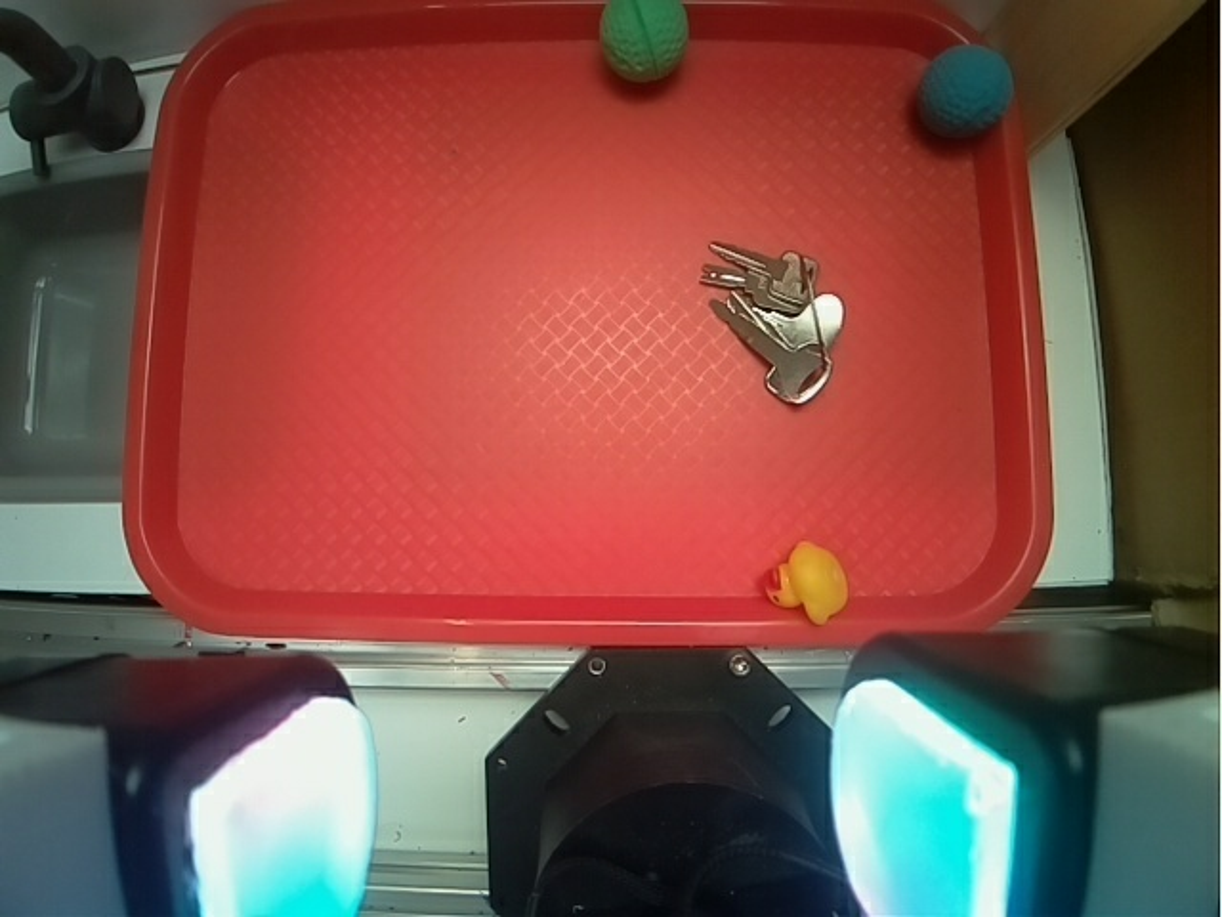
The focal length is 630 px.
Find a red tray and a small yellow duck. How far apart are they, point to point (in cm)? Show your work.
Red tray: pixel (163, 383), depth ≈ 26.9 cm
Small yellow duck: pixel (812, 579), depth ≈ 24.8 cm
Gap in the image plane ≈ 28.8 cm
Depth gap = 26.9 − 24.8 = 2.1 cm
Straight-line distance = √(gap in the image plane² + depth gap²) = √(28.8² + 2.1²) = 28.9 cm
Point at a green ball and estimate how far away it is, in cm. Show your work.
Position in the image: (644, 35)
Edge pixels: (602, 42), (686, 42)
Span in pixels = 686 − 602 = 84 px
Physical span ≈ 3.7 cm
Distance from the camera = focal length × physical span / span in pixels = 630 × 3.7 / 84 = 27.8 cm
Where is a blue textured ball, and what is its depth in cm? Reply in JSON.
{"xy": [965, 90], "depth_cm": 24.9}
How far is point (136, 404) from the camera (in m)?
0.262
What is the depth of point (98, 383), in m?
0.284
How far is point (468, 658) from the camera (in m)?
0.268
